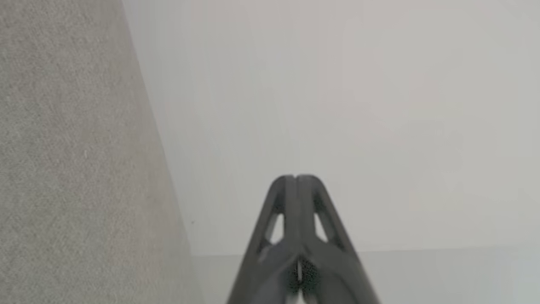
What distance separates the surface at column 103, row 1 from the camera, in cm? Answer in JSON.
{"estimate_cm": 33.2}
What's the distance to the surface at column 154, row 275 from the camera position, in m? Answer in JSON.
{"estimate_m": 0.423}
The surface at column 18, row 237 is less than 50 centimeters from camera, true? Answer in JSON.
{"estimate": true}
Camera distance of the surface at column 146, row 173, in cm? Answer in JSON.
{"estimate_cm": 41.6}
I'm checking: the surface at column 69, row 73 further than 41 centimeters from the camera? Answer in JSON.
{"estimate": false}
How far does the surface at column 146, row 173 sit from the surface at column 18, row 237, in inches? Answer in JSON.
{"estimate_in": 7.7}
